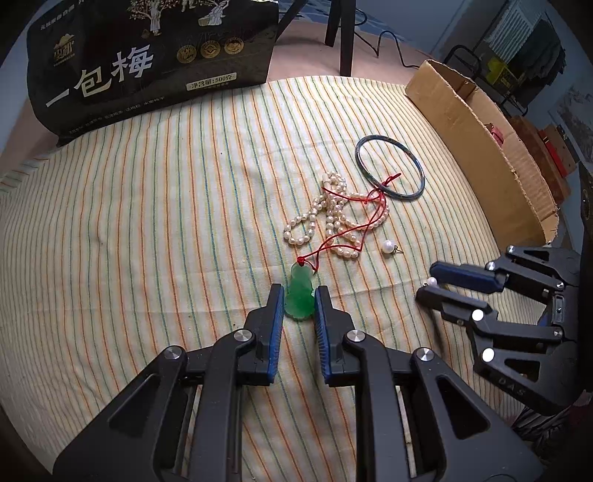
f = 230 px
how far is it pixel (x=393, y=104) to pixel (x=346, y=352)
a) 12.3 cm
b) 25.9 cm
b

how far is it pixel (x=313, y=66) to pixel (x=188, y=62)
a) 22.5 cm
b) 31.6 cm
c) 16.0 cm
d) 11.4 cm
c

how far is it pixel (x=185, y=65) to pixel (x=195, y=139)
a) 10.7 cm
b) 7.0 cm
b

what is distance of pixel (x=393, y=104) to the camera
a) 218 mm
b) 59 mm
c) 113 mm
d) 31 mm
a

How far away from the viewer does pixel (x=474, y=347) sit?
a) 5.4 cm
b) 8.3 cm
b

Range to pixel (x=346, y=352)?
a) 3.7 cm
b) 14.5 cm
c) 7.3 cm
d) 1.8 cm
c

